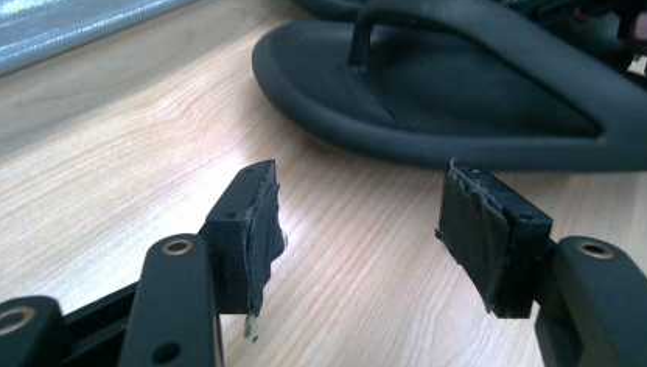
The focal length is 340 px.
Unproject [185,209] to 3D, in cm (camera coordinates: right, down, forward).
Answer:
(-6.3, 1.2, 15.6)

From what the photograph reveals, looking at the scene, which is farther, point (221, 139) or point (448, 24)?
point (221, 139)

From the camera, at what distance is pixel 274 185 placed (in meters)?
0.10

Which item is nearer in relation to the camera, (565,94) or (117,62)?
(565,94)

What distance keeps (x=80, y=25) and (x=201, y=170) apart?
104 millimetres

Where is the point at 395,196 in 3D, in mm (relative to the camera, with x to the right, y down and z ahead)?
(42, 8, 194)

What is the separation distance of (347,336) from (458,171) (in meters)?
0.09

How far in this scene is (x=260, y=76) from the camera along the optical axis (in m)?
0.17

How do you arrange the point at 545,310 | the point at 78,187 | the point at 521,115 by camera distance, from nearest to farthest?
the point at 545,310 → the point at 78,187 → the point at 521,115

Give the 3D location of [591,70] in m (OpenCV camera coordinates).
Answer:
(0.122, -0.051, 0.151)

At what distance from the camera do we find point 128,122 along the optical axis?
168 mm

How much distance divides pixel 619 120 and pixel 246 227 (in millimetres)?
176

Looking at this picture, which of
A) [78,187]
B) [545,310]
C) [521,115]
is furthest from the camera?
[521,115]

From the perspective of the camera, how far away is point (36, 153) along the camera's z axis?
0.15 metres

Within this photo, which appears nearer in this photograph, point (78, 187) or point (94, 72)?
point (78, 187)

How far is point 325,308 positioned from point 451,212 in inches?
3.24

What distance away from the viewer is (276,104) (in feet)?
0.55

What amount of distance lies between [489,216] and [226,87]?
0.532 feet

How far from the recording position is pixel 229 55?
0.21 metres

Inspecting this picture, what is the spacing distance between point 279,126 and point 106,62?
3.82 inches

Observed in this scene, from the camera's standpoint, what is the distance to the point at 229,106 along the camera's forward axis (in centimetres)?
19.0

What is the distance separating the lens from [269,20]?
232 millimetres

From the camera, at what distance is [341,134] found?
6.27 inches
